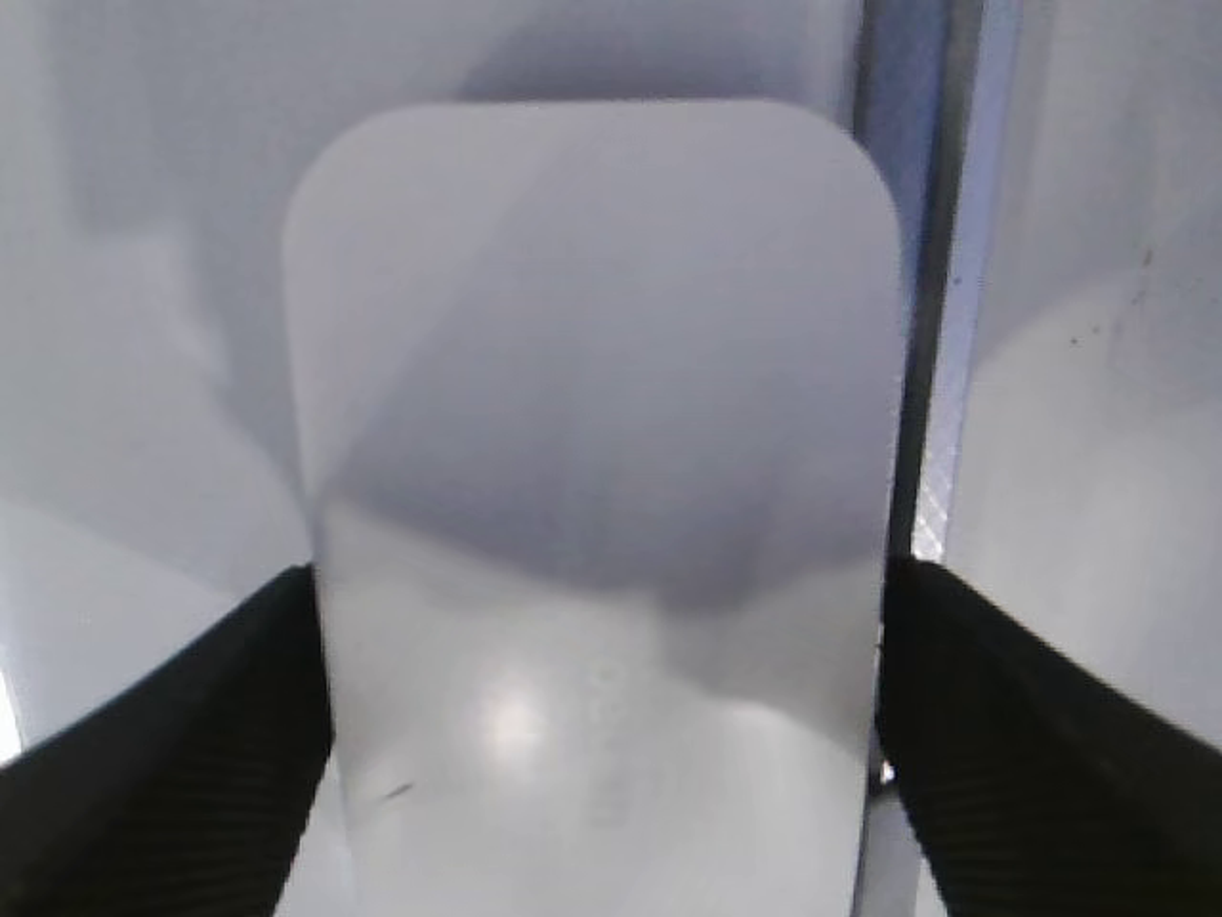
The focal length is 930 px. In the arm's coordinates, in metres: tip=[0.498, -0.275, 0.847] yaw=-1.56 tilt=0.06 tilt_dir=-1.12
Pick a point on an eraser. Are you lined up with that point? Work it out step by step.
Eraser: at (596, 423)
Spot straight below the gripper: (606, 620)
Error right in the image ≈ -0.002 m
Error up in the image ≈ 0.031 m
Image right, in the arm's axes = (cos(yaw), sin(yaw)) = (cos(-1.56), sin(-1.56)) = (0.011, -1.000)
Image up, in the arm's axes = (-sin(yaw), cos(yaw)) = (1.000, 0.011)
Move = error right * image right + error up * image up = -0.002 * (0.011, -1.000) + 0.031 * (1.000, 0.011) = (0.031, 0.002) m
Goal = tip + move = (0.498, -0.275) + (0.031, 0.002) = (0.529, -0.273) m
Distance to move = sqrt(0.031^2 + 0.002^2) = 0.031 m
Lined up (within 0.02 m)? 0.031 >= 0.02, so no
